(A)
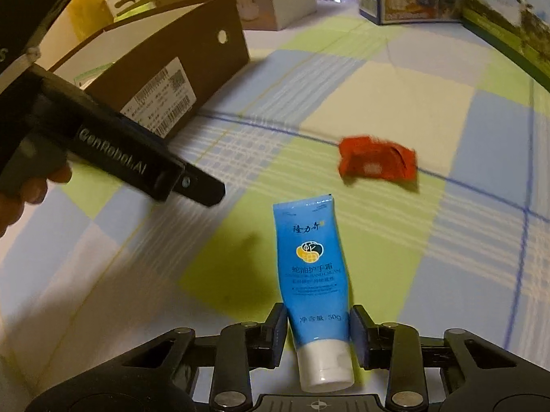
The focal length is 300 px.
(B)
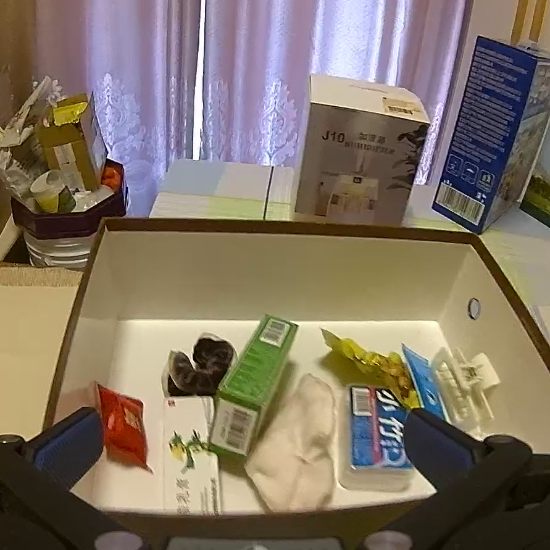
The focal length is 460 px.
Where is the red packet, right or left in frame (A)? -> right
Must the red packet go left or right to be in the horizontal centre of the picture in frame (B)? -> right
